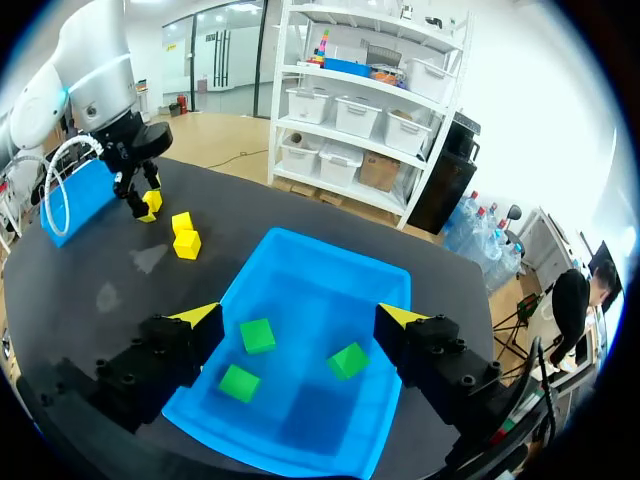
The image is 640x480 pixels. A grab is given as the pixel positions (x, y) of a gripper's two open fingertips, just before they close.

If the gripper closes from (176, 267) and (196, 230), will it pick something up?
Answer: Yes

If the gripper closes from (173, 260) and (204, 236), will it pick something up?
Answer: Yes

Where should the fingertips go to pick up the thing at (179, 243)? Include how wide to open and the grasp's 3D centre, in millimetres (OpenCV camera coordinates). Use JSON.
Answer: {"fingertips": [[172, 248], [206, 249]], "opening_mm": 58, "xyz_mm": [-175, 23, 278]}

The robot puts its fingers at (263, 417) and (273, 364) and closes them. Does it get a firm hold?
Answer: No

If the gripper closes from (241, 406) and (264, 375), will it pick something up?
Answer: Yes

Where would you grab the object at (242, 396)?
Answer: [[219, 372], [266, 396]]

